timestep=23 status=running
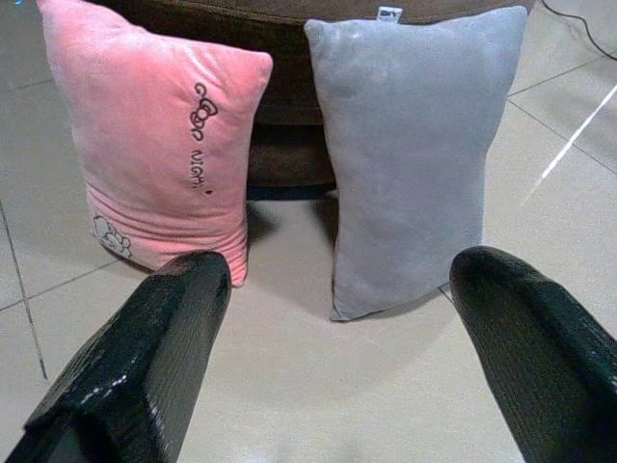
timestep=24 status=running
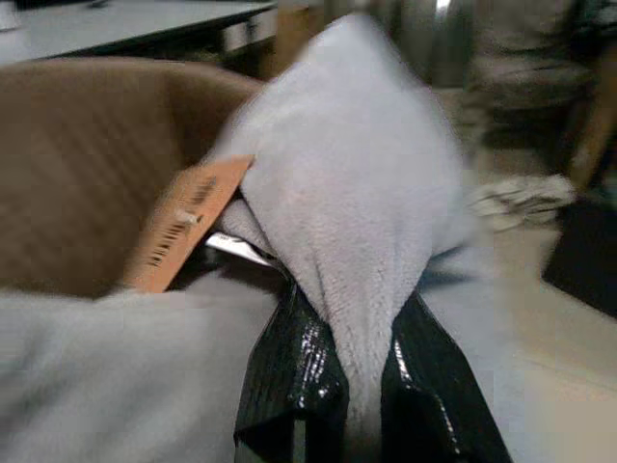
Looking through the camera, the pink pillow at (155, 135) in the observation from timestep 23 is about 43.5cm away.
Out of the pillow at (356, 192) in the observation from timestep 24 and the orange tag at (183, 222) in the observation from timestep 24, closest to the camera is the pillow.
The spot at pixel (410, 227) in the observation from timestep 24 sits 8.0cm from the camera.
